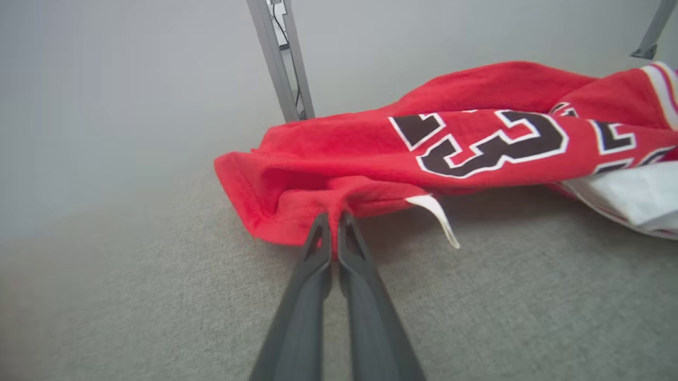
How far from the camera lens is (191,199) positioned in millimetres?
253

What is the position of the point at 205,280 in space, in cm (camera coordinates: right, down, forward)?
(-8.9, 5.2, 17.2)

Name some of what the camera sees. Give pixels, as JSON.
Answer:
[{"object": "red cloth", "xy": [339, 159]}]

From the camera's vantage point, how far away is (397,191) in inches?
5.30

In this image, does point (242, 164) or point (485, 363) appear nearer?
point (485, 363)

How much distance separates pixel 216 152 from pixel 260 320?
51.3 centimetres

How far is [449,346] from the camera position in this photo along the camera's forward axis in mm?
118

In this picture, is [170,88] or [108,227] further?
[170,88]

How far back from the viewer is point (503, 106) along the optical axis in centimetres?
18.4

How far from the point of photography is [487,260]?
0.475 ft

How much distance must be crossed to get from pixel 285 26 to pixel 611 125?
50.5 centimetres

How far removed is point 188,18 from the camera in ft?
1.36

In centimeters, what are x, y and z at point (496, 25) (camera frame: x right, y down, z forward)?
(35.6, -39.7, 56.1)

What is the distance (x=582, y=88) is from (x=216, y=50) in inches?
20.38

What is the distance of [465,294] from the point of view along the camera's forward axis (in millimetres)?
134

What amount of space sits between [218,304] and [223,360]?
34 millimetres

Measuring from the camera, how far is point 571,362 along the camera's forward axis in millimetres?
106

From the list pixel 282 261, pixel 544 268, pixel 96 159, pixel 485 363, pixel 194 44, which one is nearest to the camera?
pixel 485 363
